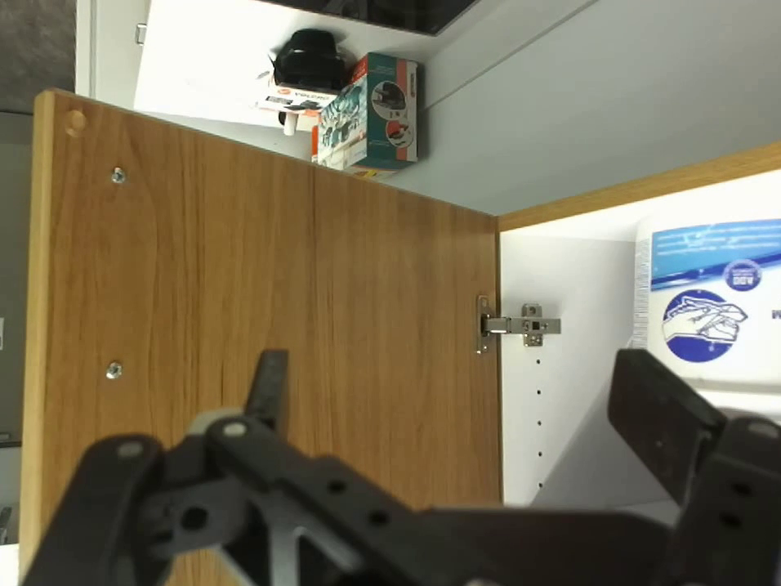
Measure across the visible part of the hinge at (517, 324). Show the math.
True size ≈ 7.6 cm
Edge pixels: (476, 324), (560, 324)
Apparent size = 560 − 476 = 84 px
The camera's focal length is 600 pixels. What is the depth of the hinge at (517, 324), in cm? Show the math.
Distance from the camera = focal length × true size ÷ apparent size = 600 × 7.6 ÷ 84 = 54.3 cm
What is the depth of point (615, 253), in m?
0.513
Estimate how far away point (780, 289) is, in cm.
40.1
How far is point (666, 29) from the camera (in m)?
0.845
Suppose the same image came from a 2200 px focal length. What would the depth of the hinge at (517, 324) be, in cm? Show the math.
Distance from the camera = focal length × true size ÷ apparent size = 2200 × 7.6 ÷ 84 = 199.0 cm
